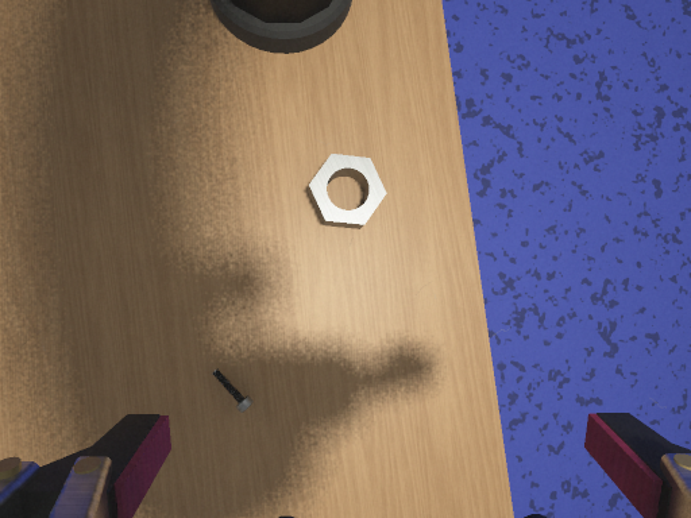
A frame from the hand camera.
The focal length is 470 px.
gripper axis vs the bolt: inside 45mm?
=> No.
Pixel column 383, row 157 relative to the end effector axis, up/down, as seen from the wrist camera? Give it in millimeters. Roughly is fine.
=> 64mm up.
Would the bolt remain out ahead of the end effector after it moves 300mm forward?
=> No.
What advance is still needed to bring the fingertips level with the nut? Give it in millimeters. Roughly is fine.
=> 175mm.
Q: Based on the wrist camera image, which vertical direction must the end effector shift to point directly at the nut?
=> Up.
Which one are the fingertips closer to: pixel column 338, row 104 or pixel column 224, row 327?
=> Pixel column 224, row 327.
